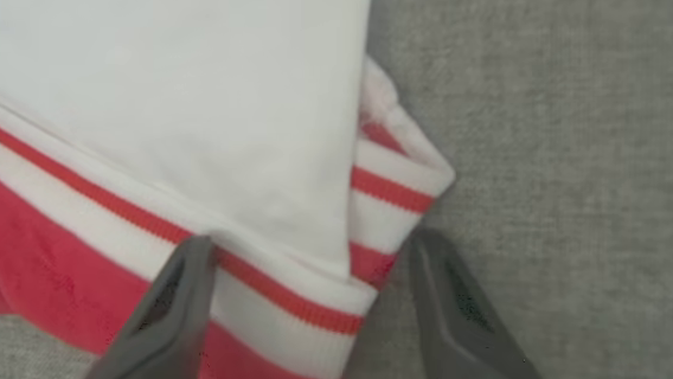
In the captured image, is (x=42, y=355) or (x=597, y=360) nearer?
(x=597, y=360)

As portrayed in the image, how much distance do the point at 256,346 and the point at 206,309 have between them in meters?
0.017

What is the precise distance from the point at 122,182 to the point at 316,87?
4.2 cm

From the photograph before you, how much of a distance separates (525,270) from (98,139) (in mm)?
79

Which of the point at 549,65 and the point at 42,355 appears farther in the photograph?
the point at 42,355

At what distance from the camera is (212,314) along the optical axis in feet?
0.347

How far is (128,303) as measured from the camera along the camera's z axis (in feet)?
0.361

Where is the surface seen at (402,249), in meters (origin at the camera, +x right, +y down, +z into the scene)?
(0.011, 0.010, 0.099)

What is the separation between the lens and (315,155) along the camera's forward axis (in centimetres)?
9.6

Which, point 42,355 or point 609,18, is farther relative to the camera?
point 42,355

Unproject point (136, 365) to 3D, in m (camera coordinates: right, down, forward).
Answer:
(-0.026, 0.023, 0.075)

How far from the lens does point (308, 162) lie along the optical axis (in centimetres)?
9.6

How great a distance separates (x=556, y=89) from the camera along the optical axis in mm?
84

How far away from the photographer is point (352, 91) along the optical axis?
0.094 metres

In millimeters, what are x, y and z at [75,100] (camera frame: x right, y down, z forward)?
(-50, -17, 109)

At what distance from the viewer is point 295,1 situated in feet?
0.316

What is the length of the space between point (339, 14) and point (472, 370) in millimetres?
58

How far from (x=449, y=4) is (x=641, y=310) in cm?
5.2

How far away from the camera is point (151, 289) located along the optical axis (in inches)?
3.50

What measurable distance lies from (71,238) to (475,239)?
77 mm

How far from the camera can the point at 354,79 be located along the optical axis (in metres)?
0.094
